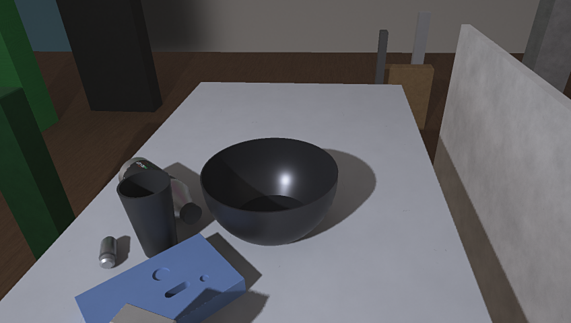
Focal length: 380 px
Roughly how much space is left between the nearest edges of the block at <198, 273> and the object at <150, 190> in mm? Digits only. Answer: 11
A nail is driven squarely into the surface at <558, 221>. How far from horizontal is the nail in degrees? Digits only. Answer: 0
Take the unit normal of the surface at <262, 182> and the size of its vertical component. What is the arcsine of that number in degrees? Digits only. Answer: 36
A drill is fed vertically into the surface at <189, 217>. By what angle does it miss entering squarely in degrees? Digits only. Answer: 90
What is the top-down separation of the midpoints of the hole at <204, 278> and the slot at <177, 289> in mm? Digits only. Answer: 33
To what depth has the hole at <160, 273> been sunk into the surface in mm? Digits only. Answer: 3
